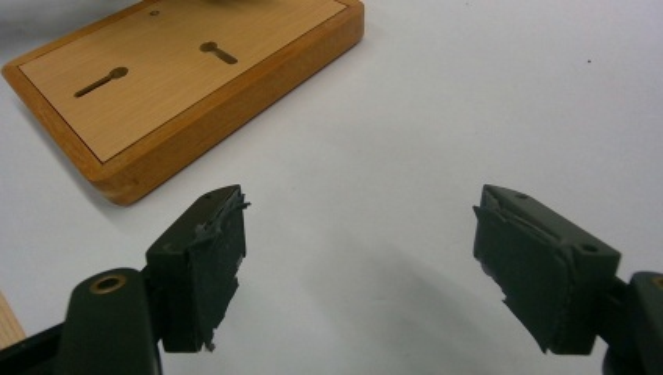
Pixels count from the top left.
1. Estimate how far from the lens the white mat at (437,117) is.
6.8 in.
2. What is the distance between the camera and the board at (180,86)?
6.5 in.
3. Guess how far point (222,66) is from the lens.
6.8 in.
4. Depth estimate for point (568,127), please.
6.5 in.
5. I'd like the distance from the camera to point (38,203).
6.1 in.
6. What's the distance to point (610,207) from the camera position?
5.5 in.
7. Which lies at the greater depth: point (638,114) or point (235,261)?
Point (638,114).
